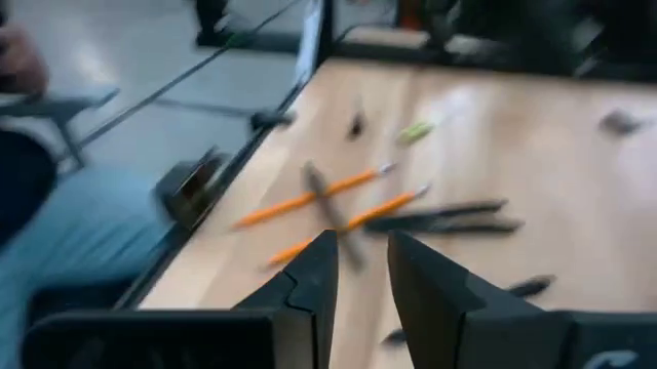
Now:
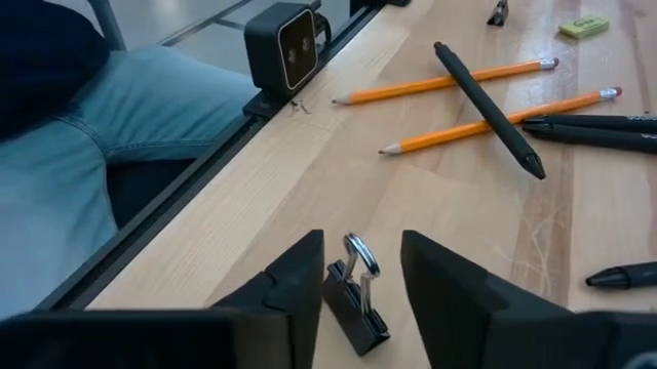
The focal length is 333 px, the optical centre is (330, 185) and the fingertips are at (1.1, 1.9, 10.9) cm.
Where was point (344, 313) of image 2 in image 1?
out of view
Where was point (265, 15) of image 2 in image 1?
[169, 179]
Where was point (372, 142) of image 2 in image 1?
[256, 257]
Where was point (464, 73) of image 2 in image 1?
[324, 187]
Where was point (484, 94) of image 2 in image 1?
[336, 204]
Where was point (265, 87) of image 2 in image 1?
[174, 225]
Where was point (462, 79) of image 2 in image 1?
[322, 193]
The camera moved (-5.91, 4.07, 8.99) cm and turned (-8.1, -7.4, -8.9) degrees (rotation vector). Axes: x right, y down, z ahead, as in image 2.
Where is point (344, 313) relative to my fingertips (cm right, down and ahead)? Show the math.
Match in image 1: out of view, so can't triangulate
Depth by eye ≈ 13.3 cm
Right of the camera = (x - centre x) * depth / focal length = (344 - 330) * 13.3 / 333 = 0.6 cm
Down from the camera = (y - centre y) * depth / focal length = (313 - 185) * 13.3 / 333 = 5.1 cm
Offset = (right, down, depth) - fingertips = (0.6, 5.1, 13.3) - (1.1, 1.9, 10.9) = (-0.5, 3.2, 2.4) cm
Would the fingertips close on that exact spot? no
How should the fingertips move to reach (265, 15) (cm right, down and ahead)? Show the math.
Match in image 1: (169, 179)
Lens distortion: small
Corrected for the turn = (169, 179) rotated by (8.1, 7.4, 8.9) degrees = (223, 112)
Shift in y = 112 - 15 = 97 px
Pixels from centre = 112 - 185 = -73 px
Depth = (focal length * move down - pixels from centre * move ahead) / shift = (333 * 4.07 - (-73) * 8.99) / 97 = (1355.31 - (-656.27)) / 97 = 2011.58 / 97 = 20.7 cm
Right of the camera = (x - centre x) * depth / focal length = (265 - 330) * 20.7 / 333 = -4.0 cm
Down from the camera = (y - centre y) * depth / focal length = (15 - 185) * 20.7 / 333 = -10.6 cm
Offset = (right, down, depth) - fingertips = (-4.0, -10.6, 20.7) - (1.1, 1.9, 10.9) = (-5.1, -12.5, 9.8) cm
Would the fingertips close on that exact spot? no
